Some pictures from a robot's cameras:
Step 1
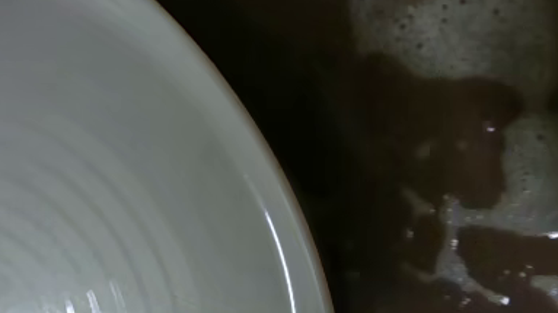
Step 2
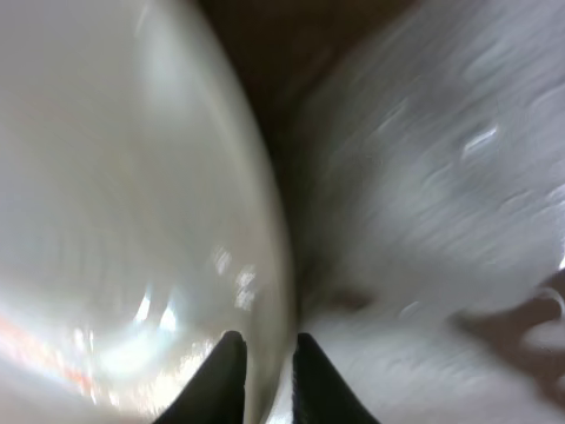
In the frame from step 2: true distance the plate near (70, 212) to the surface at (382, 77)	9.3 centimeters
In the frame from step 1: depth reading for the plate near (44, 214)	12.3 centimeters
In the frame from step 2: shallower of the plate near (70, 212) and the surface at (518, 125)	the surface at (518, 125)
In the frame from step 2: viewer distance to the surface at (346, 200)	8.5 centimeters
